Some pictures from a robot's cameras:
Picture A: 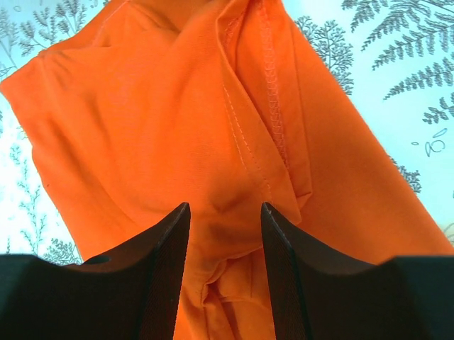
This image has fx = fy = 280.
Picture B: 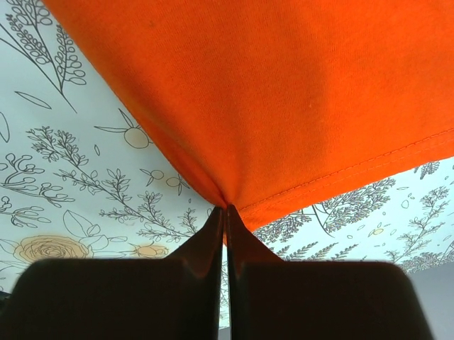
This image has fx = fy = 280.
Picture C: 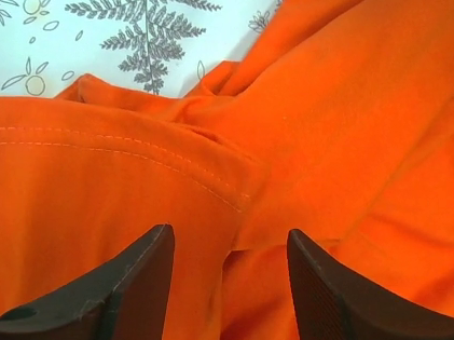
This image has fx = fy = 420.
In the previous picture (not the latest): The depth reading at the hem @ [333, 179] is 0.145 metres.
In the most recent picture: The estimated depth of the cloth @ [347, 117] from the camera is 0.181 metres.
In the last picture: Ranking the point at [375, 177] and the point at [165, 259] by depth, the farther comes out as the point at [375, 177].
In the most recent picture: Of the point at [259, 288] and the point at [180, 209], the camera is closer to the point at [180, 209].
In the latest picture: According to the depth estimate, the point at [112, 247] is 0.179 metres from the camera.
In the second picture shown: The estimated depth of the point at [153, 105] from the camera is 0.101 metres.
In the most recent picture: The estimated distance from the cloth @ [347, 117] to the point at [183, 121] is 0.071 metres.
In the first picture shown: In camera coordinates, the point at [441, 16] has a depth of 0.141 metres.
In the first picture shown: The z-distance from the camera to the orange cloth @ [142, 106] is 0.191 metres.
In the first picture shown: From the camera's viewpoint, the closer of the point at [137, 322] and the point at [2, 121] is the point at [137, 322].
